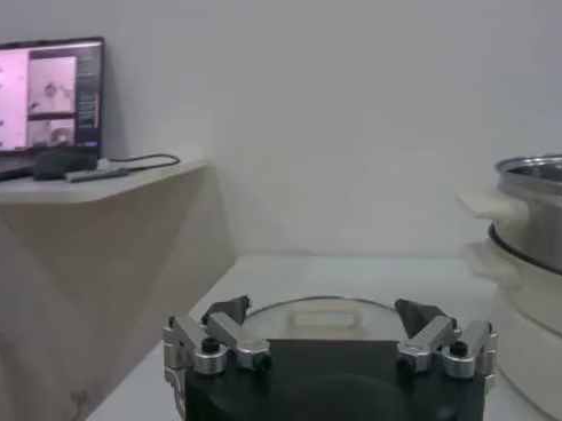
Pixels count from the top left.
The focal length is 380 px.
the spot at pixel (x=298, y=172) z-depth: 76.3 centimetres
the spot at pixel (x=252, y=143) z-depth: 77.6 centimetres
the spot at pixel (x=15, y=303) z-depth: 104.5 centimetres
